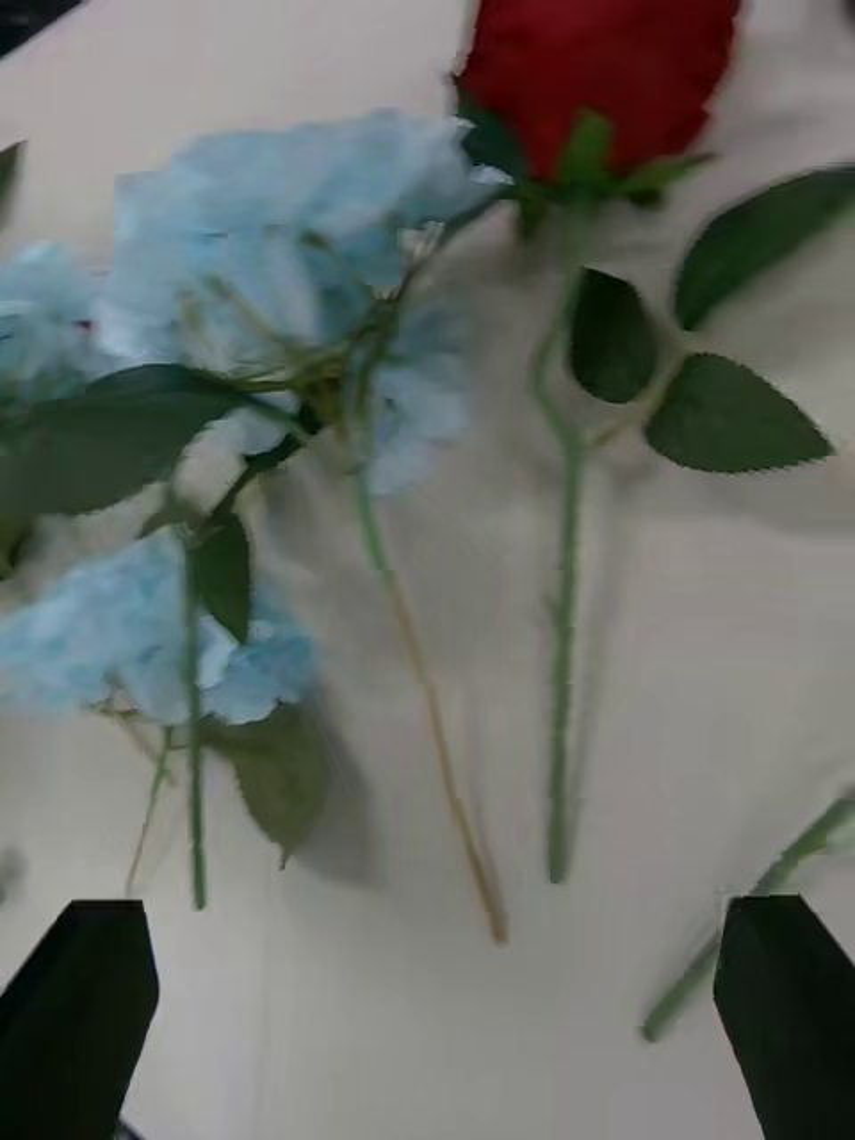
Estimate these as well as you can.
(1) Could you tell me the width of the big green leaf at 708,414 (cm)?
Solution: About 2.5 centimetres.
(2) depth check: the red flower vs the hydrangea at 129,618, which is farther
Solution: The hydrangea.
